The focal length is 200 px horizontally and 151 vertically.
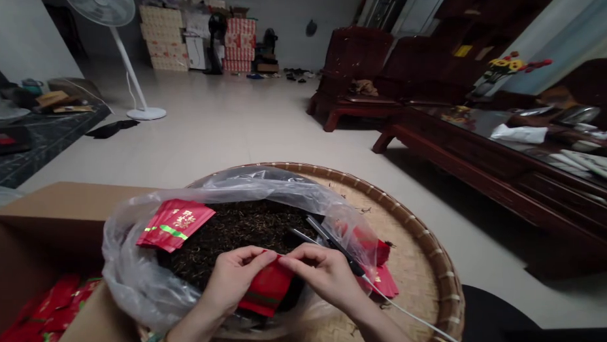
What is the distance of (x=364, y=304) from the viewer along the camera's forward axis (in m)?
0.261

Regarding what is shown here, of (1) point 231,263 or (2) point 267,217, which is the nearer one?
(1) point 231,263

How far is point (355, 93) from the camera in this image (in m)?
2.162

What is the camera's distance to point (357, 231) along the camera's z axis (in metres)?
0.466

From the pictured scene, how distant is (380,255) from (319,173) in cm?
37.2

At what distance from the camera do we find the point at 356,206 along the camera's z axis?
0.698 meters

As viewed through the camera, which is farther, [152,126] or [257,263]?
[152,126]

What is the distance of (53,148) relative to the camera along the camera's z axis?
3.493 feet

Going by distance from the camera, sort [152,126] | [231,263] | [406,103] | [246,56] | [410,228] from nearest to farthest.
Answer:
1. [231,263]
2. [410,228]
3. [152,126]
4. [406,103]
5. [246,56]

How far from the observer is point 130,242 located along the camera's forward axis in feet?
1.028

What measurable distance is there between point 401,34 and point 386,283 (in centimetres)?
456.2

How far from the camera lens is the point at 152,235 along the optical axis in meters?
0.327

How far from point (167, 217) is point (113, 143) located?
1586 mm

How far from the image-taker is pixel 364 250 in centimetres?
44.9

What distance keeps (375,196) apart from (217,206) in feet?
1.614

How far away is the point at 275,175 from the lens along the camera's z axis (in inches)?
20.68

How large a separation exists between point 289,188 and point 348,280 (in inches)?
9.86

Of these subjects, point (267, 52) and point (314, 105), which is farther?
point (267, 52)

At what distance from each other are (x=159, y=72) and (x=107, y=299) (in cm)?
442.6

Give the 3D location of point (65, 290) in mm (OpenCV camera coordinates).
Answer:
(-752, 506, 538)

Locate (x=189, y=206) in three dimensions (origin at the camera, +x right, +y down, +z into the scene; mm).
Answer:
(-236, 96, 390)

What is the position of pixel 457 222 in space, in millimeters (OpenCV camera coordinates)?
(959, 431, 1498)

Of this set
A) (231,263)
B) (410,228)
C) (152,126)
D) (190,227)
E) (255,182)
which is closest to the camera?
(231,263)
